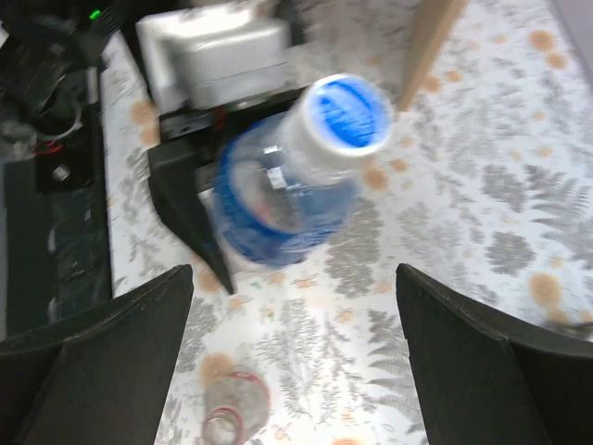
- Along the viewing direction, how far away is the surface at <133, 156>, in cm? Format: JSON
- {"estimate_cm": 48.4}
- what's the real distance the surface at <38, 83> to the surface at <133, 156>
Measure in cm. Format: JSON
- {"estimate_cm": 13.0}
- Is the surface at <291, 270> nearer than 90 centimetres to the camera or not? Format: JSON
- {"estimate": true}
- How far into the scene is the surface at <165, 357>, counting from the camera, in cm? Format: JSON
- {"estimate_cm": 11.8}
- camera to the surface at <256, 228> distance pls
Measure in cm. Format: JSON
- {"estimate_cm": 15.6}
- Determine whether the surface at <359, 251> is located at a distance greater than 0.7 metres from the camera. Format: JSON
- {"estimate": false}
